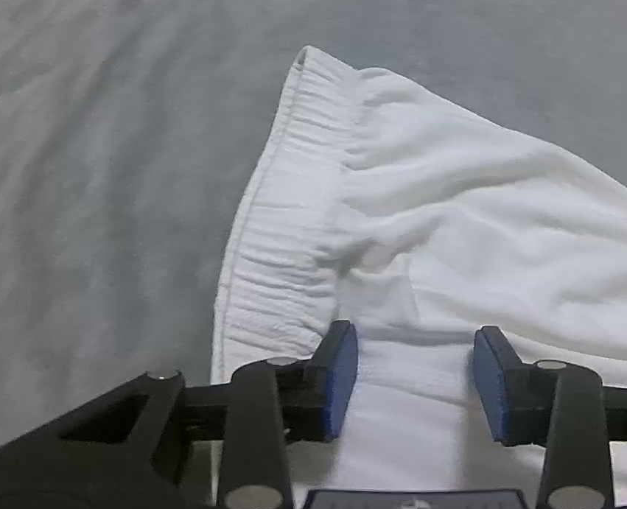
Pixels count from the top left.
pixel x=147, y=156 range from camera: 0.189 meters
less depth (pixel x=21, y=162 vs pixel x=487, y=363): pixel x=487, y=363
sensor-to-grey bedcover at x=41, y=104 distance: 0.192 meters
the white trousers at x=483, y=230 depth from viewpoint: 0.185 meters
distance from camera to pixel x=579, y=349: 0.166 meters
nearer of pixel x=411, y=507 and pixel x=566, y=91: pixel x=411, y=507
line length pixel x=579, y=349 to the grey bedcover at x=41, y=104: 0.217 meters
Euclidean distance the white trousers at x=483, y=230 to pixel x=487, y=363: 0.073 meters
